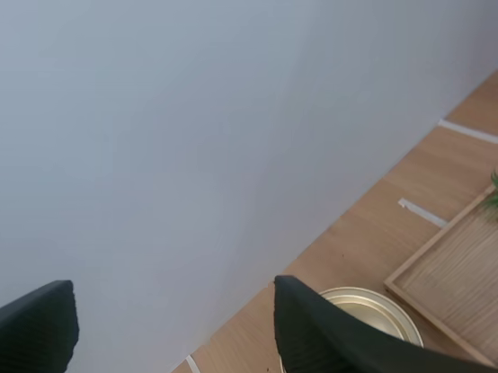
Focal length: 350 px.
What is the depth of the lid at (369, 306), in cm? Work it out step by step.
Physical span ≈ 11.0 cm
Opposite edges: (333, 288), (418, 331)
Span in the image = √((418 − 333)² + (331 − 288)²) = 95 px
Distance from the camera = focal length × physical span ÷ span in the image = 350 × 11.0 ÷ 95 = 40.5 cm
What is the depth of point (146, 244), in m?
0.45
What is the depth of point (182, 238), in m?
0.47
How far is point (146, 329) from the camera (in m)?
0.53
